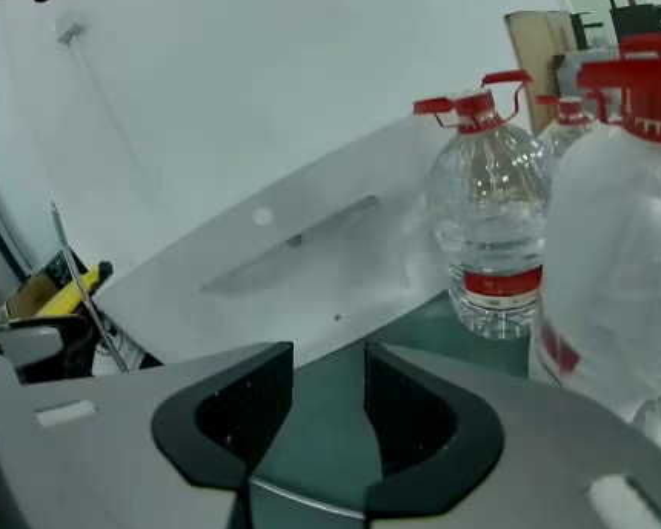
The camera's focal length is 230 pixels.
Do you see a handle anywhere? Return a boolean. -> True
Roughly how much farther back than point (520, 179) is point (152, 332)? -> Point (152, 332) is farther by 0.249 m.
